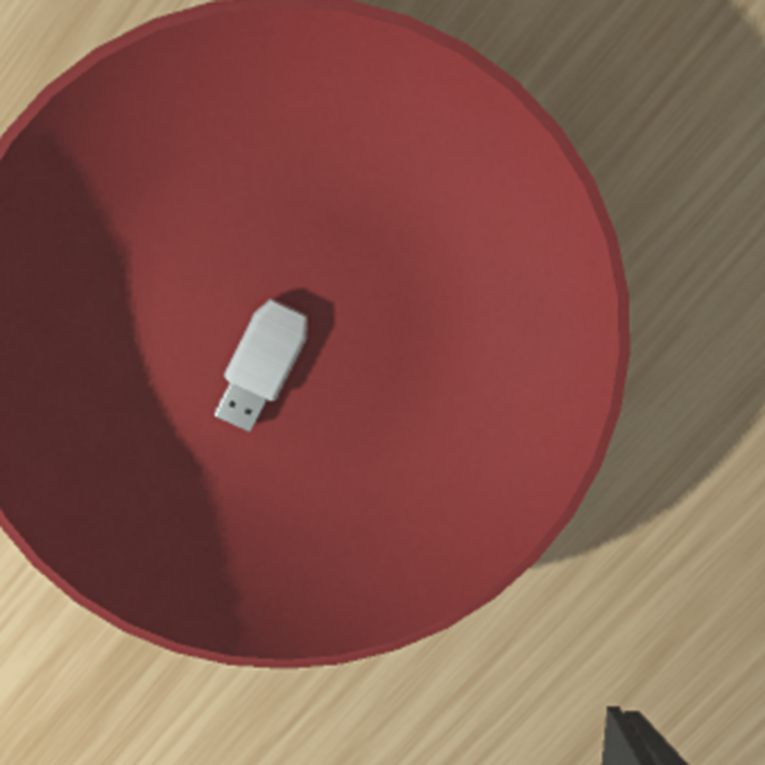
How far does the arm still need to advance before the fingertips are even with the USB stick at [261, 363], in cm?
14.5 centimetres.
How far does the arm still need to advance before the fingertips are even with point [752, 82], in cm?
15.8 centimetres.
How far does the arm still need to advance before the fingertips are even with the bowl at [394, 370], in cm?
15.2 centimetres.
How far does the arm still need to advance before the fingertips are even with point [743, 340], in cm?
15.5 centimetres.
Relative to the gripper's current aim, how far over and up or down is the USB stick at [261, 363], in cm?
Right 0.2 centimetres, then up 1.9 centimetres.
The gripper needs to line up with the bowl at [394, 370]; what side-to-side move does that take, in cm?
Right 4.3 centimetres.
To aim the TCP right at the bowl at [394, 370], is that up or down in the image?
Up.
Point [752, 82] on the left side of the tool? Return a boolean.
False
